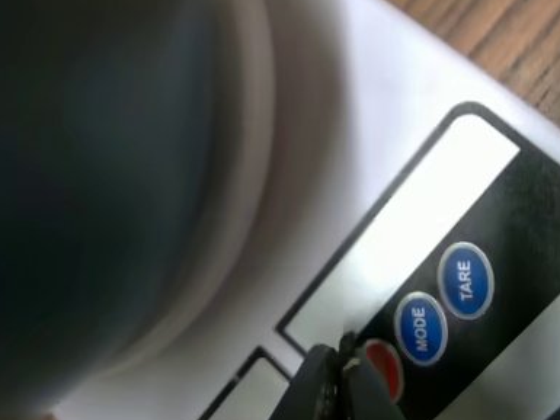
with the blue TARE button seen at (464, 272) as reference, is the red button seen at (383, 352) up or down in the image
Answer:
down
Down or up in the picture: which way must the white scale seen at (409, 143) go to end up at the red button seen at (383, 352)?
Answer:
down
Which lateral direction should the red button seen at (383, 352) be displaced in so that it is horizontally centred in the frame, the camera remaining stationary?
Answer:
left
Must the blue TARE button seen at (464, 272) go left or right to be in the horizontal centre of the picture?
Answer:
left
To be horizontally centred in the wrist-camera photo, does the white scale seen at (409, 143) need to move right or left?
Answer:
left
